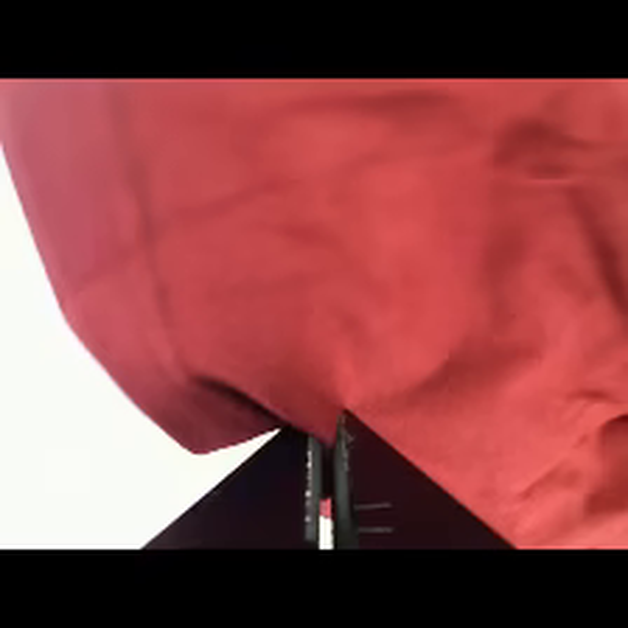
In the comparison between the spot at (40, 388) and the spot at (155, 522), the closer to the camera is the spot at (40, 388).
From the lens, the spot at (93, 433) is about six inches away.
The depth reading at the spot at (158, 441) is seven inches.
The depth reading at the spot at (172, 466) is seven inches.
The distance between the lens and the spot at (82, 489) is six inches.
